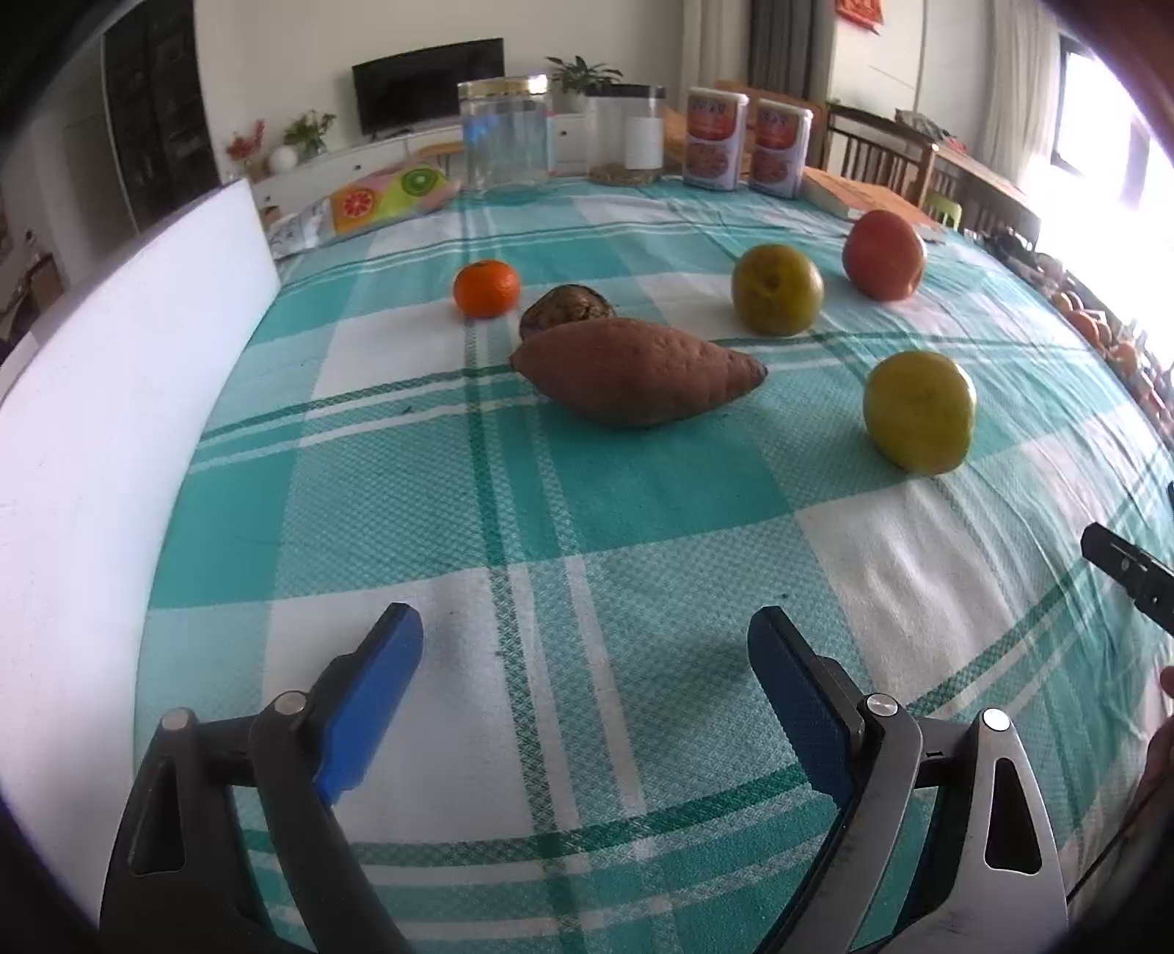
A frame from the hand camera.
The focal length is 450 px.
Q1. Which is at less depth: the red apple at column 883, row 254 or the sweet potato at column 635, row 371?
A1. That would be the sweet potato.

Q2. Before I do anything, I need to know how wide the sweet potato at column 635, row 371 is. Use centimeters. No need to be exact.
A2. The sweet potato at column 635, row 371: about 4 cm.

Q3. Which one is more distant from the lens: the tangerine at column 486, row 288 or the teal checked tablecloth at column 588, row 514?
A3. I'd go with the tangerine.

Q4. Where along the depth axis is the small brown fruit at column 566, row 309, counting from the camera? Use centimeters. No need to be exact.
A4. 18 cm, roughly.

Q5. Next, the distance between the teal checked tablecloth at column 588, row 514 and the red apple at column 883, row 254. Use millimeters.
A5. About 263 mm apart.

